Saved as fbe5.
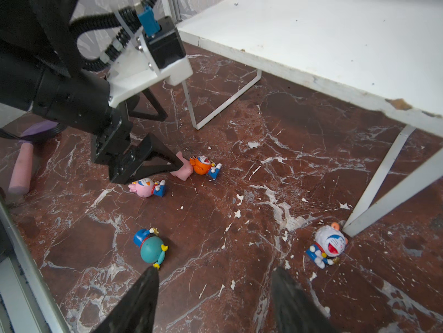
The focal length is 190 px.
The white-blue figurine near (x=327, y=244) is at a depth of 21.2 centimetres.
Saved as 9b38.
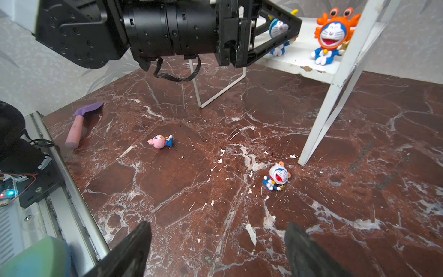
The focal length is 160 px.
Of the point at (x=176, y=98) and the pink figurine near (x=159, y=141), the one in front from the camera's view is the pink figurine near (x=159, y=141).
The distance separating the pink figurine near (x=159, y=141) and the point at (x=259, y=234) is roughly 25.4 centimetres.
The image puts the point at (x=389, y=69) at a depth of 45.5 centimetres.
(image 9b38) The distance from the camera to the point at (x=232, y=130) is 37.1 centimetres.
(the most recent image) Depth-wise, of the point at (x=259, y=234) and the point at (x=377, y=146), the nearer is the point at (x=259, y=234).
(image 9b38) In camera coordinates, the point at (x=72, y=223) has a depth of 27.2 centimetres.
